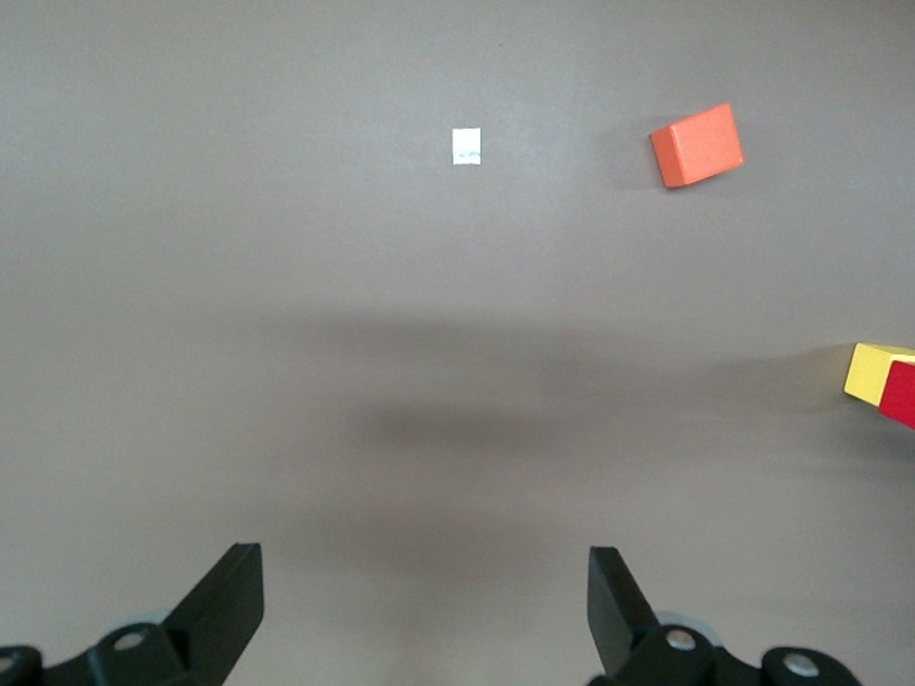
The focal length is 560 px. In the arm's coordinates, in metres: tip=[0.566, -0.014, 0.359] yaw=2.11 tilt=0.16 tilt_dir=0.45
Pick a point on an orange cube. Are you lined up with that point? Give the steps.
Orange cube: at (696, 149)
Where the gripper would land: (455, 318)
Error right in the picture ≈ 0.196 m
Error up in the picture ≈ 0.143 m
Picture right, in the arm's axes = (cos(yaw), sin(yaw)) = (cos(2.11), sin(2.11)) = (-0.513, 0.858)
Picture up, in the arm's axes = (-sin(yaw), cos(yaw)) = (-0.858, -0.513)
Move = error right × picture right + error up × picture up = 0.196 × (-0.513, 0.858) + 0.143 × (-0.858, -0.513) = (-0.223, 0.095) m
New position = tip + move = (0.566, -0.014) + (-0.223, 0.095) = (0.343, 0.081) m
Length of the move = √((-0.223)² + 0.095²) = 0.242 m
Lined up (within 0.02 m)? 0.242 ≥ 0.02, so no
